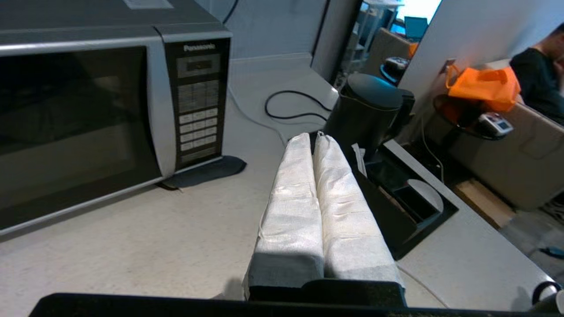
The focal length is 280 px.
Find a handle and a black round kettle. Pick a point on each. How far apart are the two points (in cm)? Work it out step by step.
Handle: pixel (547, 285), depth ≈ 51.7 cm
Black round kettle: pixel (369, 118), depth ≈ 51.0 cm
Gap in the image plane ≈ 45.7 cm
Depth gap = 51.7 − 51.0 = 0.7 cm
Total distance = √(gap in the image plane² + depth gap²) = √(45.7² + 0.7²) = 45.7 cm
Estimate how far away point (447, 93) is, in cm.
161.0
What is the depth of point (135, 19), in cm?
37.3
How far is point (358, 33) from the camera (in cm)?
122.8
